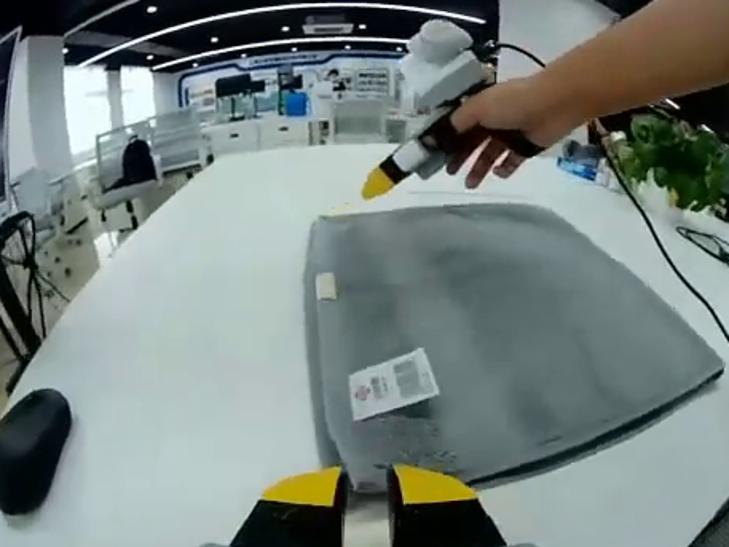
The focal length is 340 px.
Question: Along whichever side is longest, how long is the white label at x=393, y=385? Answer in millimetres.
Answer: 51

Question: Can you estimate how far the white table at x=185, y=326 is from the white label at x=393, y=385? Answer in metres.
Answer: 0.173

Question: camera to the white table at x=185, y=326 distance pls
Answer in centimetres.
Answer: 24.0

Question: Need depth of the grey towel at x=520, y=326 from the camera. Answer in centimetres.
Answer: 25.3

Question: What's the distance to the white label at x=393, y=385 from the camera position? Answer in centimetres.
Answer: 19.9

